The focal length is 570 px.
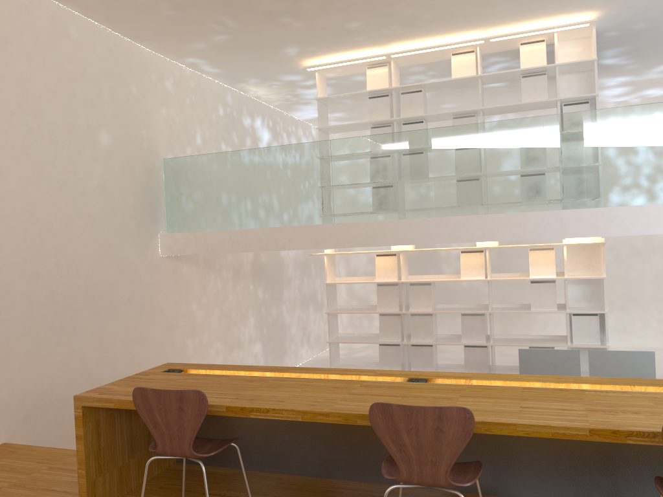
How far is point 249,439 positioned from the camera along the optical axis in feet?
10.9

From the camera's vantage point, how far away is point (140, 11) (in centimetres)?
491

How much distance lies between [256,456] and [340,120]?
7103mm

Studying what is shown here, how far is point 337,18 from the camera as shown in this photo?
16.9ft

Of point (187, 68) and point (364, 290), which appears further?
point (364, 290)

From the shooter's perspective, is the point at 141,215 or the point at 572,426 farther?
the point at 141,215

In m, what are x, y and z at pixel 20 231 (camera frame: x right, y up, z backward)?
(-2.29, 0.13, -4.23)

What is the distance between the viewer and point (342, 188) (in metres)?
5.19

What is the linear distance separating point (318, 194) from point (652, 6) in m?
3.48

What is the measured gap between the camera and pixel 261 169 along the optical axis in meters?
5.47

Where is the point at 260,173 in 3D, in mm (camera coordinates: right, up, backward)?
(-676, 713, -5475)

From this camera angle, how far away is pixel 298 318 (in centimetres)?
894

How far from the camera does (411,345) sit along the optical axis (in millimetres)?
6219

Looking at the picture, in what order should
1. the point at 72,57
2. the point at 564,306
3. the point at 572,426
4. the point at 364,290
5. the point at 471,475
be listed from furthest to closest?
the point at 364,290, the point at 564,306, the point at 72,57, the point at 471,475, the point at 572,426

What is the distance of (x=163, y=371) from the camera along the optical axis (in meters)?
3.30

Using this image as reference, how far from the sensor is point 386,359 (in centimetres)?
630

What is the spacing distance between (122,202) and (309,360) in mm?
4785

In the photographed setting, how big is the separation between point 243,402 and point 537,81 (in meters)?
4.61

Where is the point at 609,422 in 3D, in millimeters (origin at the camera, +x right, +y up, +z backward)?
(996, -625, -2057)

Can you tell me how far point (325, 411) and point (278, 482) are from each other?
101 cm

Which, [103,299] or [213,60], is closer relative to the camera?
[103,299]

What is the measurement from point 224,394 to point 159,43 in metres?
4.11

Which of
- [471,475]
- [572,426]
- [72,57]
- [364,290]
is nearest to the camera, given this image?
[572,426]
